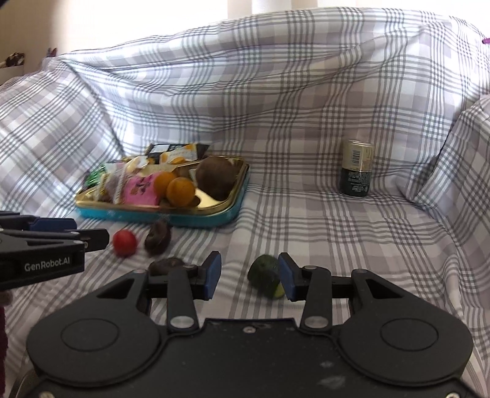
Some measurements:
Which lies at a shorter distance from the camera: the brown round fruit seen at (215,176) or the green fruit seen at (265,277)?
=> green fruit
Edge to edge, how wide is the brown round fruit seen at (215,176)? In centimetres, please. Leave out the unit.
=> 6.0
How far from the camera would you say the small red fruit seen at (124,242) is? In centimetres, please. Leave out the unit.
=> 24.0
